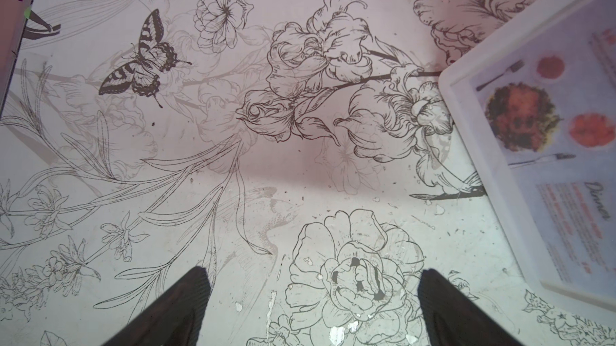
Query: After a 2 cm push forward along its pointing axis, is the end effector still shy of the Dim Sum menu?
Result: Yes.
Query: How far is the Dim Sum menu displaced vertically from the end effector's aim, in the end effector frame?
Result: 6.0 cm up.
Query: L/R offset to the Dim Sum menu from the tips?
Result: 12.6 cm right.
